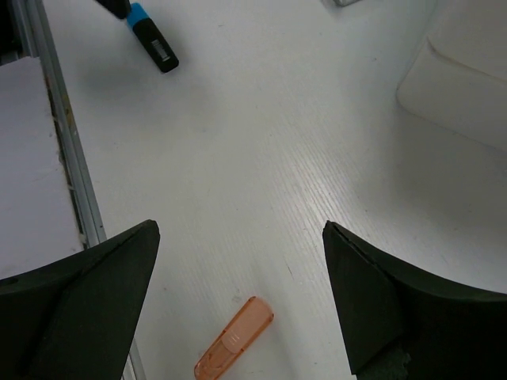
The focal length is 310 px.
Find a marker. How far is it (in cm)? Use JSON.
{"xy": [145, 29], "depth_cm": 37.0}
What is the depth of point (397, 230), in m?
0.291
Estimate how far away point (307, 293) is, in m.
0.282
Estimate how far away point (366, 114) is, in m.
0.328
